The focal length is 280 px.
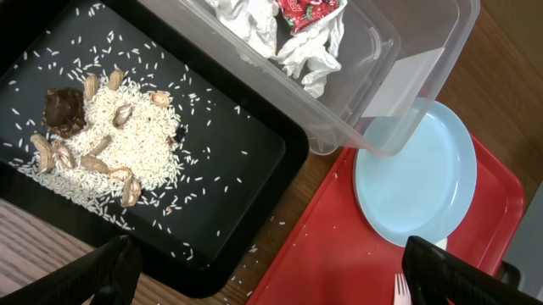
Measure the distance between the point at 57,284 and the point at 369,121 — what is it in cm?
27.3

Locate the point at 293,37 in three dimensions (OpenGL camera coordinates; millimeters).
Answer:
(22, 121, -287)

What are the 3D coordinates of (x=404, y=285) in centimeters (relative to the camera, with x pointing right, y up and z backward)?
(17.0, -17.0, -35.0)

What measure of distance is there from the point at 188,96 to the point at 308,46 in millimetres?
130

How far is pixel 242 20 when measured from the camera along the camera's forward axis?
268 millimetres

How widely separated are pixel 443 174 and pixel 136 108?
0.381m

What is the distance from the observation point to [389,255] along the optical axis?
0.347 metres

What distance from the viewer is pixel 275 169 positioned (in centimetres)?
30.2

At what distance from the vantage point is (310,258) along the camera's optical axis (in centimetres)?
31.6

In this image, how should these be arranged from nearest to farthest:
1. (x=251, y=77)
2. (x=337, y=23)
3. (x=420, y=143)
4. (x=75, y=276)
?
(x=75, y=276), (x=251, y=77), (x=337, y=23), (x=420, y=143)

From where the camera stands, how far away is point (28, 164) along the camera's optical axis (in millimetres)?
240

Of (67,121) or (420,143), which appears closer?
(67,121)

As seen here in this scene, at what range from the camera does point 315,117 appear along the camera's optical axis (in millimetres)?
230

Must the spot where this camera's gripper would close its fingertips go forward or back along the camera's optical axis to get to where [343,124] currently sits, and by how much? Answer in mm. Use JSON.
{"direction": "forward", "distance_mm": 117}

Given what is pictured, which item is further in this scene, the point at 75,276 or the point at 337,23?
the point at 337,23

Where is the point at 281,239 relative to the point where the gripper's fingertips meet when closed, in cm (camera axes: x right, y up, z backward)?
(1.1, -6.3, -21.4)

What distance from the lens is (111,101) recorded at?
0.255 m

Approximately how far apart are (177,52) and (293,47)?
4.47 inches

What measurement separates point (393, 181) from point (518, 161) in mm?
237

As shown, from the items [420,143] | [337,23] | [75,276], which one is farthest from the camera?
[420,143]

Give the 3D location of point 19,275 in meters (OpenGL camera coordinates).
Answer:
(-0.224, -0.109, -0.242)

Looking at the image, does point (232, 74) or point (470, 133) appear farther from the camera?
point (470, 133)

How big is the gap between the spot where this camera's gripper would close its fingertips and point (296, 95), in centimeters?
13.6

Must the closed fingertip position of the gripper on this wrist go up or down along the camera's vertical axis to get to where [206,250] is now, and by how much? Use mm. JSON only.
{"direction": "down", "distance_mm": 67}

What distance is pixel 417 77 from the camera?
25.6cm

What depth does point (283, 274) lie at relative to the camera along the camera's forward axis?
30.8cm

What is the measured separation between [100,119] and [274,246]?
21.7 centimetres
